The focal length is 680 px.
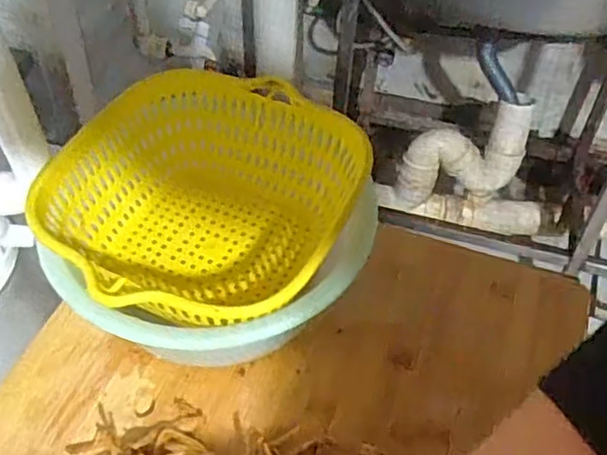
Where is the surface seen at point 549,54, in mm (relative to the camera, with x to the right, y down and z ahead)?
(510, -360, 1427)

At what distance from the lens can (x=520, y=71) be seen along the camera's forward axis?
1.477 meters

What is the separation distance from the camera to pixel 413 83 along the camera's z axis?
1.618m

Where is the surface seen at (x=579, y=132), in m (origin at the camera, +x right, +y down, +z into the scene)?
(0.624, -0.214, 1.557)

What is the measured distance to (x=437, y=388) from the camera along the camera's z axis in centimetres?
46.5

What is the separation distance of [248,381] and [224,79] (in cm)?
21.7

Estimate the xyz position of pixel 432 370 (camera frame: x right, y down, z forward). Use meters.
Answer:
(0.090, 0.100, 0.475)

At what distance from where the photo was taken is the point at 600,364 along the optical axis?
31.0cm

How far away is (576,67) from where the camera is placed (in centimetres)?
144.6

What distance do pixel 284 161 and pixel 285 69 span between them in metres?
1.183

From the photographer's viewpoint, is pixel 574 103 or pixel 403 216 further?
pixel 574 103

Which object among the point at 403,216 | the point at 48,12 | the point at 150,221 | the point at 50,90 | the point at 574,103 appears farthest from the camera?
the point at 574,103

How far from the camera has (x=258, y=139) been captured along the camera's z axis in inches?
20.31

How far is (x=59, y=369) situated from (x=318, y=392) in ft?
0.588

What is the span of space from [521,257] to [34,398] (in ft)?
3.487

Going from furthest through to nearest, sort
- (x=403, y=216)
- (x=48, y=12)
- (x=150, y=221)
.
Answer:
(x=403, y=216) > (x=48, y=12) > (x=150, y=221)

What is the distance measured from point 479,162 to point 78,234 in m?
1.024

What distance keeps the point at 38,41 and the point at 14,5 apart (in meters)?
0.047

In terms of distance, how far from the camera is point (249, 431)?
439 mm

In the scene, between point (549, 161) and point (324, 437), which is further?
point (549, 161)

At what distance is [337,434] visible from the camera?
17.18 inches

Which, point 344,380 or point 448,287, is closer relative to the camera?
point 344,380

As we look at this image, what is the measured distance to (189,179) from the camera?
0.532 metres
